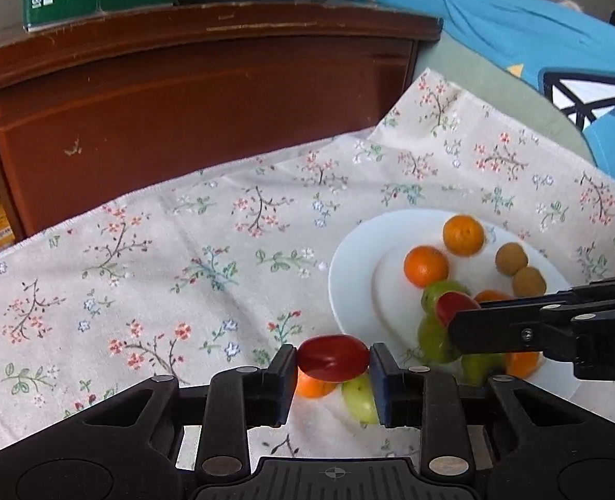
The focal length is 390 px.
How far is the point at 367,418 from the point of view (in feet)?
0.616

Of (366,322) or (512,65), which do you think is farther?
(512,65)

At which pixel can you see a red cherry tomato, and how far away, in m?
[334,359], 0.143 m

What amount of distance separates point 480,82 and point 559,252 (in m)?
0.206

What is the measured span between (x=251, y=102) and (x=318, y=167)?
3.94 inches

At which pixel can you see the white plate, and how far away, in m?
(357, 276), 0.270 m

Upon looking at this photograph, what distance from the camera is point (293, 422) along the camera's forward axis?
19.4 cm

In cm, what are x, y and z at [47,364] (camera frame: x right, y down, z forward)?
(-16.8, 7.1, 19.9)

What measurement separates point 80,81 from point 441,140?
38.2 cm

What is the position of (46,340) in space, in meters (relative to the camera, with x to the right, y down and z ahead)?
(-0.176, 0.059, 0.212)

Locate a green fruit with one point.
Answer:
(362, 400)

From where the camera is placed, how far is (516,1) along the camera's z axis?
0.987 feet

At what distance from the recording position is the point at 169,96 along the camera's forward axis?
0.285m

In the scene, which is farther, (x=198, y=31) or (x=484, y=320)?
(x=198, y=31)

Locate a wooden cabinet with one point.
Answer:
(191, 99)

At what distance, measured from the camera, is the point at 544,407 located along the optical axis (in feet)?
0.242

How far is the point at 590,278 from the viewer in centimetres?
30.7

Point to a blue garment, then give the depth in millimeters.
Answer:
[570,58], 278 millimeters

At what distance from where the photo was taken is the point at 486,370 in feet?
0.621

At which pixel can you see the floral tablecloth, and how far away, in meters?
[155, 276], 0.263 meters

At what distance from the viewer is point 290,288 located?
10.65 inches

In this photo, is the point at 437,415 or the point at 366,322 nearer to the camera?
the point at 437,415
